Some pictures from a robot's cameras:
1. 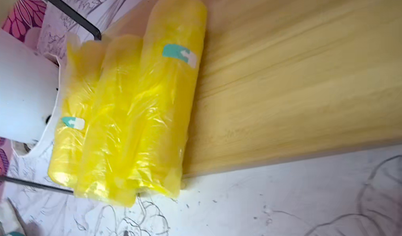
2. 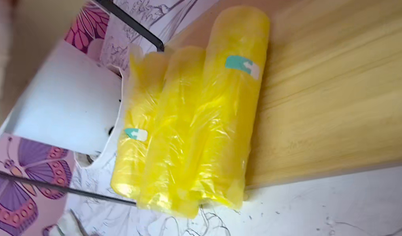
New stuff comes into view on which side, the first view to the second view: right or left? left
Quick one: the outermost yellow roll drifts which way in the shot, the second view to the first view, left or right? left
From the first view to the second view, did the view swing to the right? no
